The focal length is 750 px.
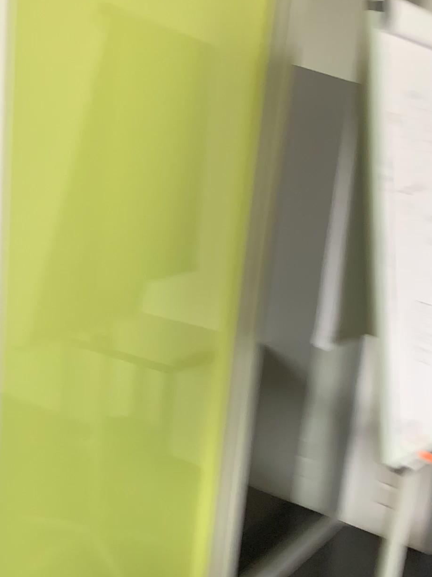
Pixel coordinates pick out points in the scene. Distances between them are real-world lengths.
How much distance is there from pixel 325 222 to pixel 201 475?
53.7 inches

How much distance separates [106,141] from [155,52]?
9.1 inches

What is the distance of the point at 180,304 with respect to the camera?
1.97 meters

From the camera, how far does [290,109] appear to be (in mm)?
3080

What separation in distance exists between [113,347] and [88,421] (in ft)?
0.62

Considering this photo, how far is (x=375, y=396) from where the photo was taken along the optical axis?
319cm

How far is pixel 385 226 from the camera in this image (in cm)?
189

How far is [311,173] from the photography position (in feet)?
10.5

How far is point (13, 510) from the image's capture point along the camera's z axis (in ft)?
5.24

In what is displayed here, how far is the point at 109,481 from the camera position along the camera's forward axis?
191 centimetres

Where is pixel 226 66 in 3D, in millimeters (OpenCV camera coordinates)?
(25, -559, 1954)

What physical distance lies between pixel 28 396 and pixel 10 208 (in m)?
0.41

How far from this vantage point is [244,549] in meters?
3.02

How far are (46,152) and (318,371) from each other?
2.15 m

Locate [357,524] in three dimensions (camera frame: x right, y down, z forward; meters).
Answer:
(0.63, 1.05, 3.35)

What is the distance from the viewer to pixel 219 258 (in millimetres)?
2085

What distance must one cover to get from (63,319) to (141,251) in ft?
1.10

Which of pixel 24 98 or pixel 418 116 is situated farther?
pixel 418 116

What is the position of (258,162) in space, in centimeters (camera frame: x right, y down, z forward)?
(12, -35, 214)
